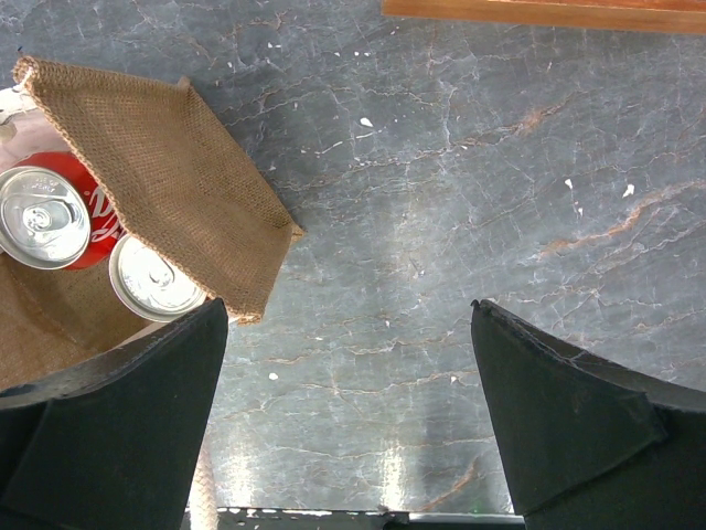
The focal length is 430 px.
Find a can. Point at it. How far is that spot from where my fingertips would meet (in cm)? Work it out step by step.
Where the fingertips would meet: pixel (347, 315), depth ≈ 14.9 cm
Can: pixel (60, 223), depth ≈ 21.9 cm
Forward = object depth − fingertip depth = 21.9 − 14.9 = 7.0 cm
Right of the fingertips ≈ -14.9 cm
Down from the fingertips ≈ -3.9 cm
Total distance = √(forward² + right² + down²) = √(7.0² + (-14.9)² + (-3.9)²) = 16.9 cm
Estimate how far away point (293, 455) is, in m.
0.40
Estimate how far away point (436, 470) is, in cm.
40.7
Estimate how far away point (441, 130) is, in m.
0.32
